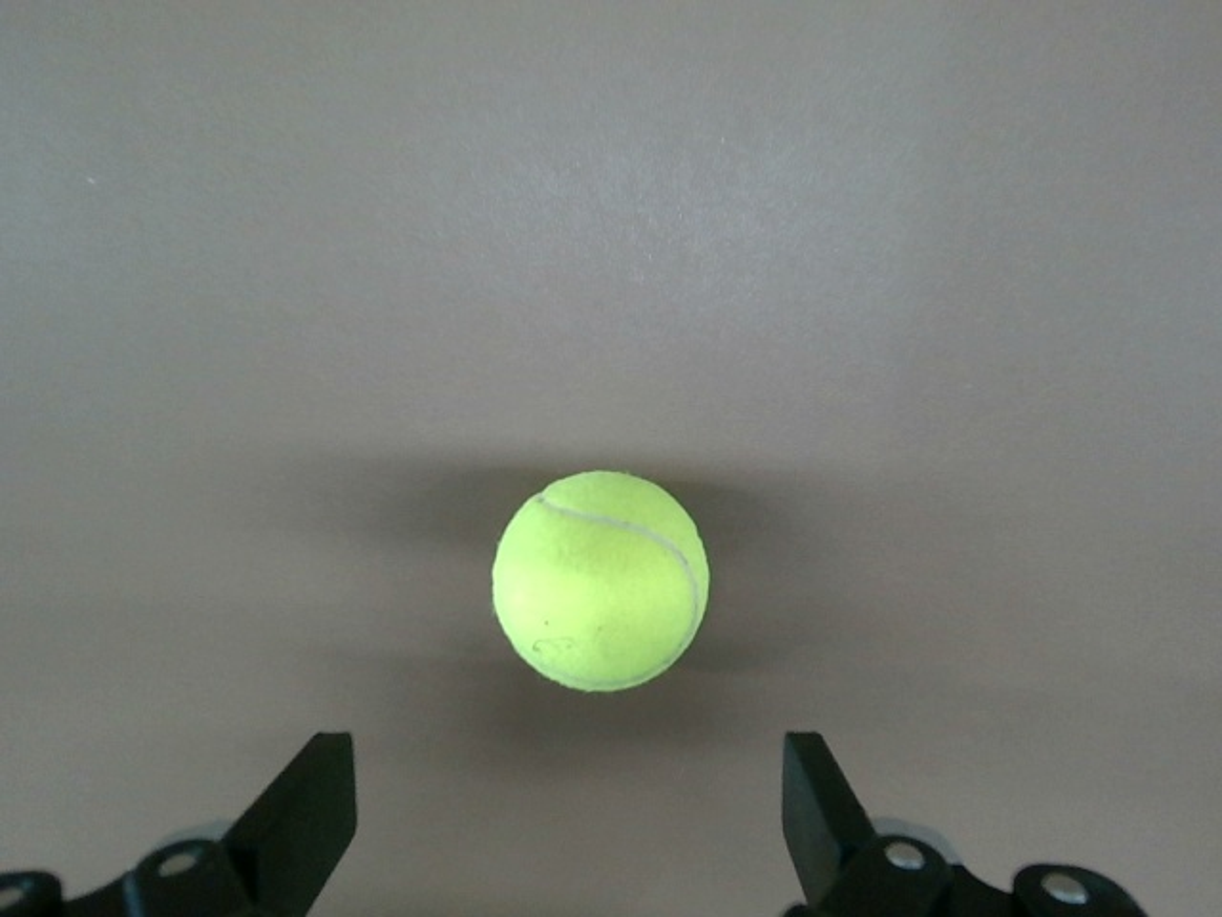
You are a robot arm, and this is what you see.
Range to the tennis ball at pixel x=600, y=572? It's about 20.7 centimetres away.
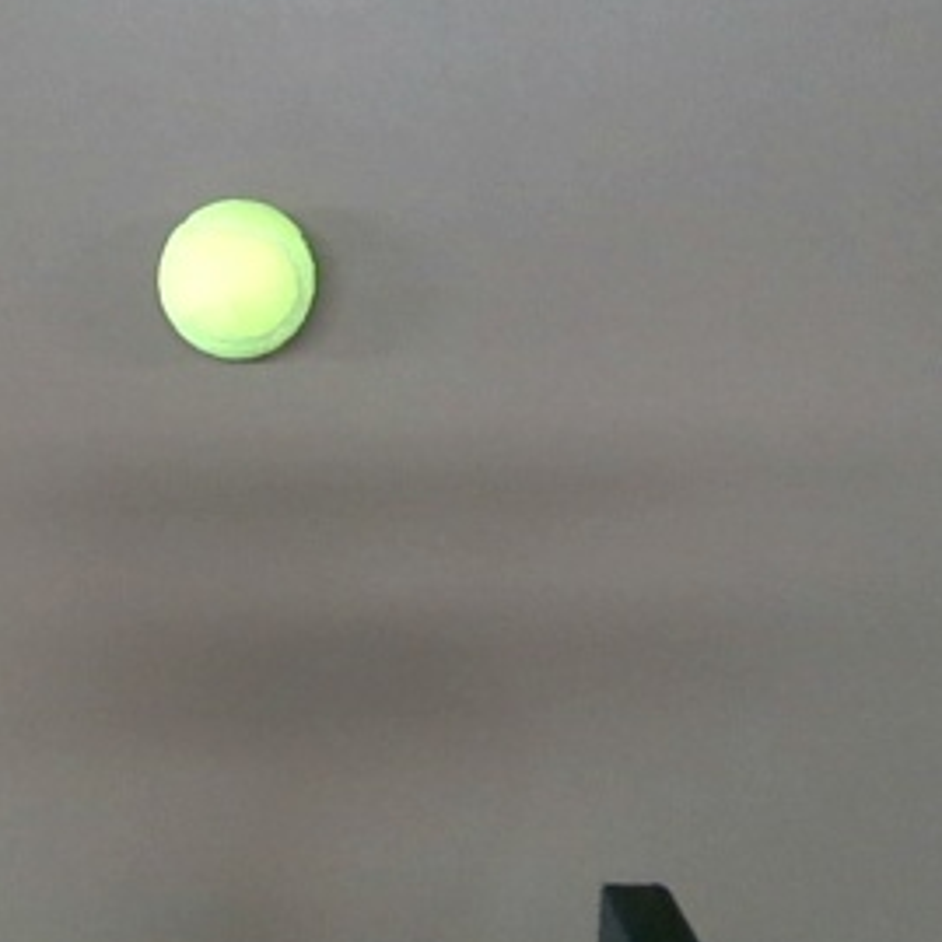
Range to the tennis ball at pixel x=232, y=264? It's about 55.1 centimetres away.
